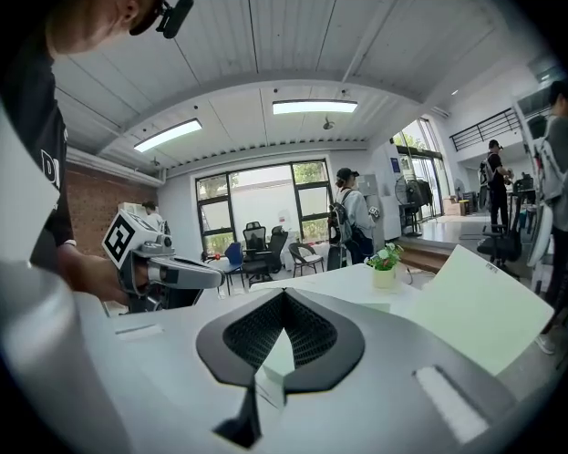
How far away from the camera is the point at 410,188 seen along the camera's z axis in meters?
2.794

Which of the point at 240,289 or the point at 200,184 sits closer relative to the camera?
the point at 240,289

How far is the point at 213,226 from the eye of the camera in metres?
3.369

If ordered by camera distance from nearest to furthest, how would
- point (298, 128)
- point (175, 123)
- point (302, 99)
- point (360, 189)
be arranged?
point (302, 99) < point (175, 123) < point (298, 128) < point (360, 189)

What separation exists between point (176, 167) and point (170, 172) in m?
0.240

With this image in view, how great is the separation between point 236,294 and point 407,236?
3.859 metres

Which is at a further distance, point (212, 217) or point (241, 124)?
point (212, 217)

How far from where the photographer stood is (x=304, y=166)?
11.062ft

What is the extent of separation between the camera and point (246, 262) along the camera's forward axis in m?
2.412

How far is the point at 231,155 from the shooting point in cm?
294.6

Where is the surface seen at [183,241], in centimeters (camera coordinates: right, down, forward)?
(-255.5, 37.7, 307.6)

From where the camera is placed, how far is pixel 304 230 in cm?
345.2

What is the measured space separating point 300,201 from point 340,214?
90.37 inches

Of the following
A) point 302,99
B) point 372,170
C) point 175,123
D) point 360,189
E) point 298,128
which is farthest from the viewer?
point 372,170

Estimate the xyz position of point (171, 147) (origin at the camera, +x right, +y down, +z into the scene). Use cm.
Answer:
(-227.0, -158.0, 207.5)

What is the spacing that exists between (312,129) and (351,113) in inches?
33.84

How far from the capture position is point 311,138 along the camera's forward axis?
283.9 centimetres

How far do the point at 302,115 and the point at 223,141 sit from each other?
1.644 meters

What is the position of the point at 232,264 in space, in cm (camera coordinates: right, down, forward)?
(-96.1, 71.6, 247.5)

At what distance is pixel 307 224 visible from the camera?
3.449 meters

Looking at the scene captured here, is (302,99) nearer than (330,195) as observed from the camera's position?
Yes

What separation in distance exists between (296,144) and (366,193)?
6.504 ft

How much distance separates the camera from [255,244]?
2992 millimetres
